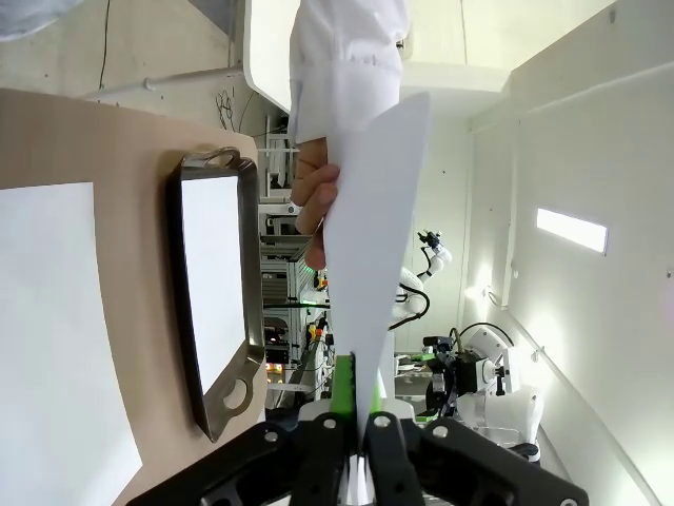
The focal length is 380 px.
Could you estimate how far the surface at (143,313) is from the camera?
Answer:
approximately 36.5 cm
Range to the surface at (373,450)?
Answer:
approximately 8.6 cm
Next: the surface at (610,43) or the surface at (184,76), which is closer to the camera?
Answer:
the surface at (184,76)
Tell me if the surface at (634,255) is farther away than the surface at (177,217).
Answer:
yes
How far is the surface at (597,79) from me, looking through this camera?
Answer:
approximately 190.8 cm
How far from the surface at (373,450) is the surface at (177,217)?
Answer:
approximately 37.0 cm
